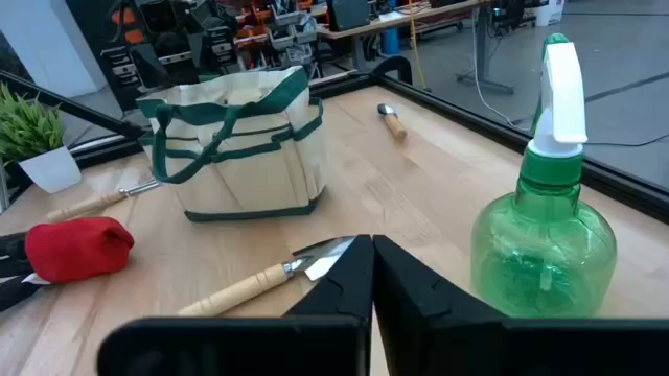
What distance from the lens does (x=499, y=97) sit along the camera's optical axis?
2.77 meters

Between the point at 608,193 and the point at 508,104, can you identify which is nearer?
the point at 608,193

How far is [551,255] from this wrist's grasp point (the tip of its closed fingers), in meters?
0.15

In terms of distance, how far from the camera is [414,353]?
0.206 ft

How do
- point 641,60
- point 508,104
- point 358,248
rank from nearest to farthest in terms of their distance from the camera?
point 358,248 → point 508,104 → point 641,60

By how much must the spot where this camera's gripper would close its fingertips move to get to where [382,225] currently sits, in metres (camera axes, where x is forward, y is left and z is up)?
(0.239, -0.036, -0.018)

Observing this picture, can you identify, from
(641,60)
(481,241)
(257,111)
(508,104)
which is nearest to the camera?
(481,241)

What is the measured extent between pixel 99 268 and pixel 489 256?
37.5 cm

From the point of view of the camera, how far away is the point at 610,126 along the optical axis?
2046 mm

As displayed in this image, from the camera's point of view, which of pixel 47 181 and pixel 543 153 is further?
pixel 47 181

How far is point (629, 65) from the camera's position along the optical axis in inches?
109.87

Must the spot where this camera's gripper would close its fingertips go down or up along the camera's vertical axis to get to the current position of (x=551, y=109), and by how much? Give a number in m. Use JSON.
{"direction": "up", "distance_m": 0.062}

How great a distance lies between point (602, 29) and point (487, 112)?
8.353ft

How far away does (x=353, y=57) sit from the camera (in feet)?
8.20

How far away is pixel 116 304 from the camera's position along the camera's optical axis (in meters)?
0.32

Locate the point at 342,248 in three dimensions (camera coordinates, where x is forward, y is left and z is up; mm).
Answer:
(326, -5, -57)

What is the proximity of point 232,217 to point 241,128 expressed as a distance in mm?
126

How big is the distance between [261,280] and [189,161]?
0.15m

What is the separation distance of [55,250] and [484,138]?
51.8cm

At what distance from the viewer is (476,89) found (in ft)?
9.93

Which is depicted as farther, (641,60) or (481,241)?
(641,60)

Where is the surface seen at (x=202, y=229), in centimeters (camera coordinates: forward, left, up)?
(40.2, 16.1, -4.8)

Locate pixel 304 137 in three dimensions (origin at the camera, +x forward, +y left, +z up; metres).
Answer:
(0.330, 0.031, 0.051)

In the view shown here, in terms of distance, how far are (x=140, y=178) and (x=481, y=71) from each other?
299.4 cm

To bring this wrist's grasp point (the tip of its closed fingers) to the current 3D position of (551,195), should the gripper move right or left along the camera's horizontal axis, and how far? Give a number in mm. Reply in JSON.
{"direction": "right", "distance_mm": 116}

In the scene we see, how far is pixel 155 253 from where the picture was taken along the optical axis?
38.0cm

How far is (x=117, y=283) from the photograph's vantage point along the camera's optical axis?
1.137 feet
